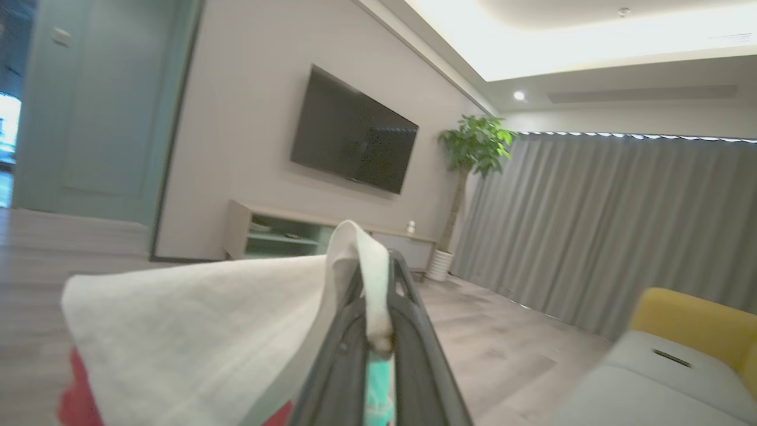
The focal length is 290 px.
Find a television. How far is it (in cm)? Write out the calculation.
Position in the image: (352, 139)
Edge pixels: (341, 177), (366, 96)
Apparent span = √((366 - 341)² + (177 - 96)²) = 85 px
Physical span ≈ 71.7 cm
Depth = focal length · physical span / apparent span = 290 · 71.7 / 85 = 244.6 cm
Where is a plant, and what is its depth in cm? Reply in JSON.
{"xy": [475, 148], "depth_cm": 322.4}
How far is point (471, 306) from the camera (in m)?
2.791
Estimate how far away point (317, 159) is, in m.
2.323
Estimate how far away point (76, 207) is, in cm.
208.3
